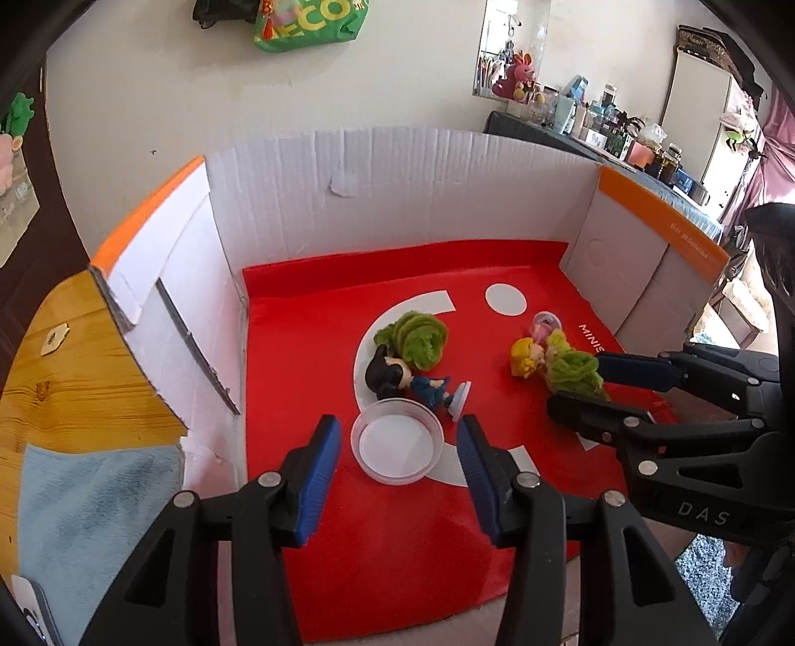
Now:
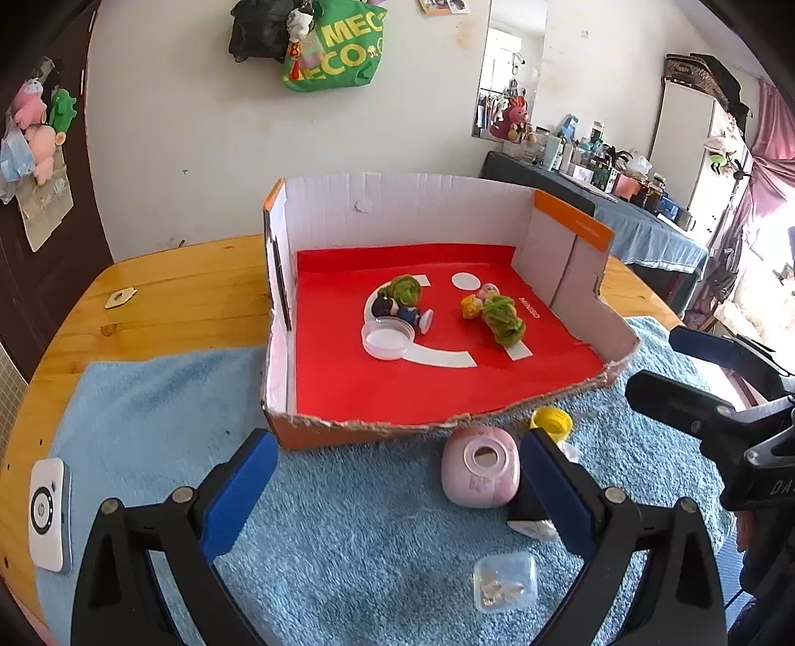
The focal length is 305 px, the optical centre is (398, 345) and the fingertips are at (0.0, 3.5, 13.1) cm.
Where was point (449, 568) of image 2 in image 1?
out of view
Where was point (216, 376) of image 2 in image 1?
[146, 501]
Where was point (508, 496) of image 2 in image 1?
out of view
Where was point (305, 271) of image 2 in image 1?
[258, 296]
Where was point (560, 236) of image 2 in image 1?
[641, 240]
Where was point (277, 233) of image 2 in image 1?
[172, 268]
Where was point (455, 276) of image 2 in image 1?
[489, 290]
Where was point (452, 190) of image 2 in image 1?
[487, 157]
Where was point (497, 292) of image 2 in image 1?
[562, 333]
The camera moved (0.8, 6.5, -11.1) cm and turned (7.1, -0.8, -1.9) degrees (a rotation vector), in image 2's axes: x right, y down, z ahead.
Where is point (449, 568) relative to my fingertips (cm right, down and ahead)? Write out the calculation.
In image 1: out of view, so can't triangulate
Depth ≈ 12.8 cm
Right of the camera ≈ 2.7 cm
Down from the camera ≈ 11.8 cm
From the fingertips = (right, down, depth) - fingertips = (2.7, 11.8, 12.8) - (0.0, 3.5, 13.1) = (2.7, 8.3, -0.3) cm
Between the fingers? no
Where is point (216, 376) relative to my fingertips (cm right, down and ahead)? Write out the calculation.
In image 1: (146, 501)
Lens distortion: too large to triangulate
Depth ≈ 20.5 cm
Right of the camera ≈ -14.1 cm
Down from the camera ≈ 2.4 cm
From the fingertips = (right, down, depth) - fingertips = (-14.1, 2.4, 20.5) - (0.0, 3.5, 13.1) = (-14.1, -1.1, 7.4) cm
Between the fingers? no
